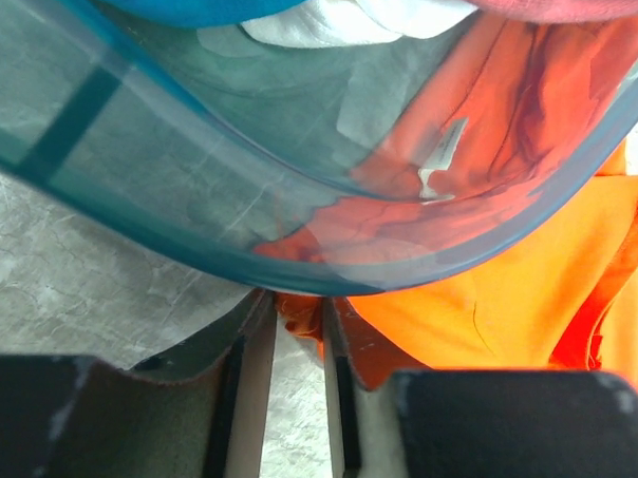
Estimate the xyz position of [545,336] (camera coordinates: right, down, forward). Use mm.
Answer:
(144, 62, 262)

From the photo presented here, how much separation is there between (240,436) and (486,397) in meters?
0.052

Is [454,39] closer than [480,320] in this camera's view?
Yes

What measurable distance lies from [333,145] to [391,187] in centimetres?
3.4

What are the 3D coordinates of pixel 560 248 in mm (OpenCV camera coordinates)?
(147, 6, 251)

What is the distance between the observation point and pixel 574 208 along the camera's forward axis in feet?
0.814

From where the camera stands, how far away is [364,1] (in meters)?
0.104

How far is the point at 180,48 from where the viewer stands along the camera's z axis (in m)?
0.113

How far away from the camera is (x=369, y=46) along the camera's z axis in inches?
5.78

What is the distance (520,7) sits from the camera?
8.8 cm

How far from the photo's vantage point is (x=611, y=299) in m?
0.265

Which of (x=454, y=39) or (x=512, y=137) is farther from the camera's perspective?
(x=512, y=137)

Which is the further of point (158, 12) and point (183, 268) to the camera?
point (183, 268)

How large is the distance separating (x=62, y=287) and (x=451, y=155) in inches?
6.17

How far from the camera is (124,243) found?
124 mm

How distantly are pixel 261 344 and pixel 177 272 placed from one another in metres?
0.057

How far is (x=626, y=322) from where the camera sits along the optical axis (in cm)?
36.4

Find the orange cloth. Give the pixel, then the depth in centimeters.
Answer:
(507,301), 24.1 centimeters
